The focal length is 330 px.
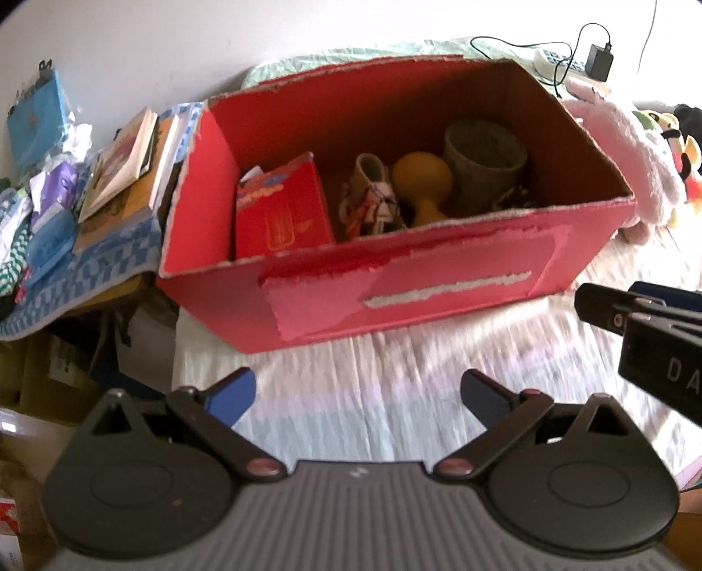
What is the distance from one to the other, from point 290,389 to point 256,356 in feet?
0.137

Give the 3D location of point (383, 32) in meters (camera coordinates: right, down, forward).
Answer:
(0.041, -0.503, 0.487)

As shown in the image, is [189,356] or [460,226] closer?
[460,226]

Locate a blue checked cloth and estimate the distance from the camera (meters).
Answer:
(88, 268), 0.339 meters

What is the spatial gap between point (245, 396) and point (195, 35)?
671 mm

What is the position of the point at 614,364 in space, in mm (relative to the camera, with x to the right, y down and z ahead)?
(223, 65, 220)

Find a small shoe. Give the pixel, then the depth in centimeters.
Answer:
(373, 193), 25.6 centimeters

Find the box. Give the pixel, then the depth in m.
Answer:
(439, 298), 0.215 m

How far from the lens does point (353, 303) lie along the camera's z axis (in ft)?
0.646

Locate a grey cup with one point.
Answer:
(485, 162)

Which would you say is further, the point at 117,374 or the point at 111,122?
the point at 117,374

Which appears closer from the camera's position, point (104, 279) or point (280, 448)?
point (280, 448)

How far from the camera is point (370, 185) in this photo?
0.259 metres

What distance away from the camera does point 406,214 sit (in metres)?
0.281

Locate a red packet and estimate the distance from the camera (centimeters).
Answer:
(281,215), 25.5 centimeters

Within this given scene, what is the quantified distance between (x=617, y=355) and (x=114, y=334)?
1.009 meters

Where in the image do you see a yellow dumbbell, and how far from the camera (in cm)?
(424, 184), 26.2 cm

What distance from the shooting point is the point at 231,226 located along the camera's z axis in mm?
262

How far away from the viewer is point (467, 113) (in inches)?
11.04

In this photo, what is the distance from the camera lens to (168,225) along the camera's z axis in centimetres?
16.2

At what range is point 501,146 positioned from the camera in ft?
0.938

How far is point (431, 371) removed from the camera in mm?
238

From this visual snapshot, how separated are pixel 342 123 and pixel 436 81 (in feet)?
0.316
